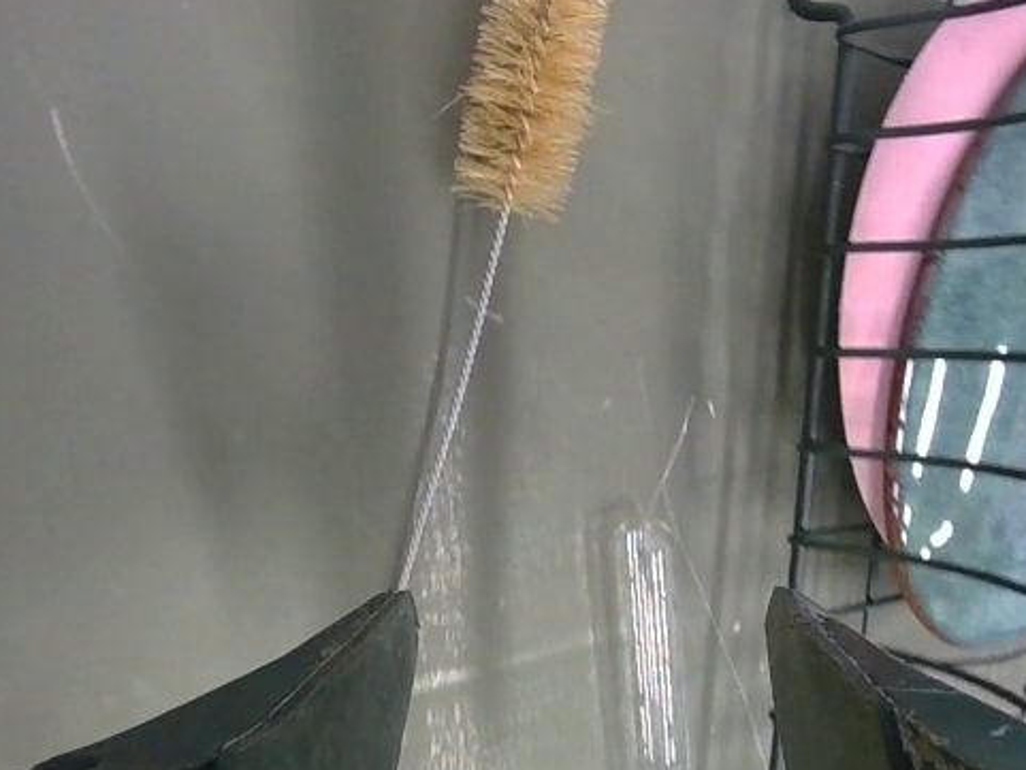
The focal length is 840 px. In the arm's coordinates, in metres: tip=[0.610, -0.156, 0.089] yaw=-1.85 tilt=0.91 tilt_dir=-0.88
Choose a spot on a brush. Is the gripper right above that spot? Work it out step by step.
Brush: at (525, 97)
Where the gripper would land: (443, 553)
Gap right in the picture ≈ 0.012 m
Gap up in the picture ≈ 0.098 m
Picture right, in the arm's axes = (cos(yaw), sin(yaw)) = (cos(-1.85), sin(-1.85)) = (-0.276, -0.961)
Picture up, in the arm's axes = (-sin(yaw), cos(yaw)) = (0.961, -0.276)
Move = gap right × picture right + gap up × picture up = 0.012 × (-0.276, -0.961) + 0.098 × (0.961, -0.276) = (0.091, -0.039) m
Target = tip + move = (0.610, -0.156) + (0.091, -0.039) = (0.701, -0.195) m
Length of the move = √(0.091² + (-0.039)²) = 0.099 m
Lined up (within 0.02 m)? 0.099 ≥ 0.02, so no
